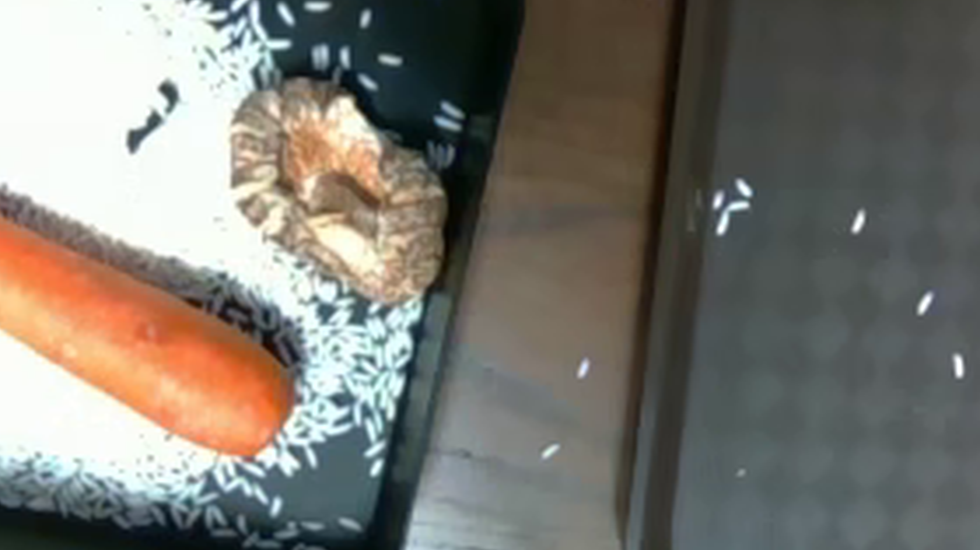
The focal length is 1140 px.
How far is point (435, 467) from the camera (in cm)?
31.3
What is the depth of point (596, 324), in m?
0.32
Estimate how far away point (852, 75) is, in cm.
31.8
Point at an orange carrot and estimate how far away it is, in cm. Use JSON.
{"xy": [145, 348], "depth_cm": 27.5}
